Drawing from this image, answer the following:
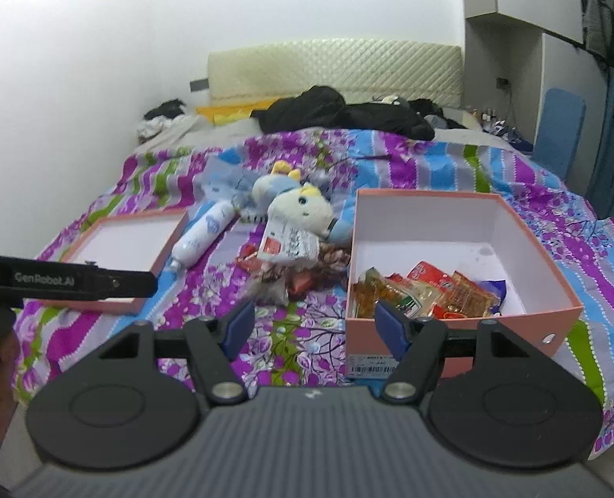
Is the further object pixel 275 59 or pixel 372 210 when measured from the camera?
pixel 275 59

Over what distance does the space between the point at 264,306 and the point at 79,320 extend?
15.05 inches

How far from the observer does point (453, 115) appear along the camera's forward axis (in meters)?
1.465

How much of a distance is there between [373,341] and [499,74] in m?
2.289

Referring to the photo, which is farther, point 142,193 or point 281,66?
point 281,66

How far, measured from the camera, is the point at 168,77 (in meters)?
1.887

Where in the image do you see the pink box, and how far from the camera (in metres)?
(549,268), 0.328 metres

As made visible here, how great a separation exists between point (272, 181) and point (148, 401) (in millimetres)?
605

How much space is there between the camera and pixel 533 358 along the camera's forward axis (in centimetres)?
5.7

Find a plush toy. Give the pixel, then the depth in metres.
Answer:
(302, 204), 0.554 metres

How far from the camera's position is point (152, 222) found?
739 millimetres

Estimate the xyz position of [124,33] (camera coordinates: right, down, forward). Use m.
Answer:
(-1.249, -1.423, 1.283)

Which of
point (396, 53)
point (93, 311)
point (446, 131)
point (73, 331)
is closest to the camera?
point (73, 331)

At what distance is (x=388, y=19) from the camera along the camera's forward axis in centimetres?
151.5

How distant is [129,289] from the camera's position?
6.60 inches

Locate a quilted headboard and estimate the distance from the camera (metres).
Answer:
(334, 73), 1.752 metres

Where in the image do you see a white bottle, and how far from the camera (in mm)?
(203, 236), 600 mm

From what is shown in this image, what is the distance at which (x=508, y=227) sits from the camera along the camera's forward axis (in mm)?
469

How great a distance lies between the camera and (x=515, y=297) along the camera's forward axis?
0.423 meters

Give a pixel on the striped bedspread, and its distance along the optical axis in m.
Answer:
[294, 347], 0.381 m

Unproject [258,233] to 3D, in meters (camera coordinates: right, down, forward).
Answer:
(-0.108, -0.034, 0.659)

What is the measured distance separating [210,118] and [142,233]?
132.3cm

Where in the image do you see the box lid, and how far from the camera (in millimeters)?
[123, 244], 658 millimeters
